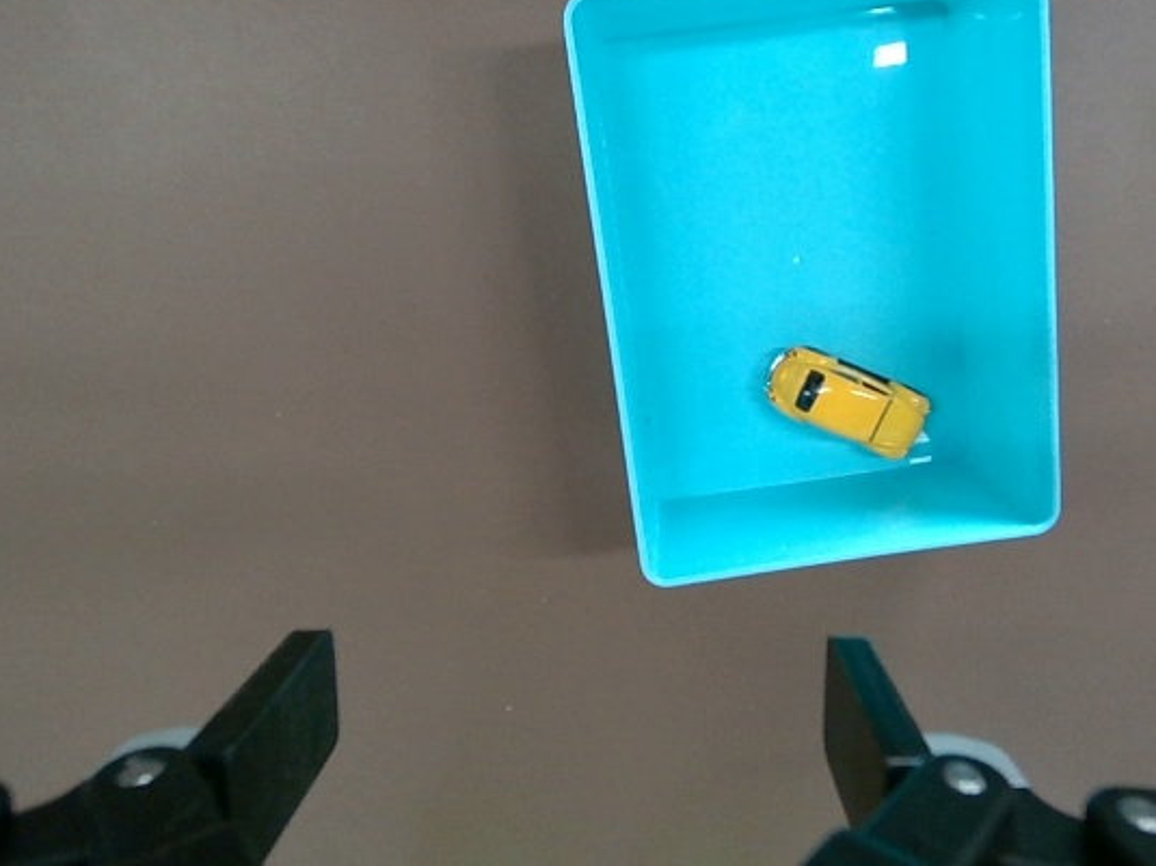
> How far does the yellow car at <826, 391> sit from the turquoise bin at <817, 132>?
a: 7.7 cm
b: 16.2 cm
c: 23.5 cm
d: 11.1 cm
b: 16.2 cm
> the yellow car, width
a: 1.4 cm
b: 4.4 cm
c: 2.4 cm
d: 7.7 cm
b: 4.4 cm
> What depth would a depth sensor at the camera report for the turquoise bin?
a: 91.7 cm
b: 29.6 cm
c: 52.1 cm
c: 52.1 cm
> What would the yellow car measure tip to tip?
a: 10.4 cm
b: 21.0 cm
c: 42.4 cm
a: 10.4 cm
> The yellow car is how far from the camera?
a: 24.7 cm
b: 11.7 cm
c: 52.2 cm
c: 52.2 cm
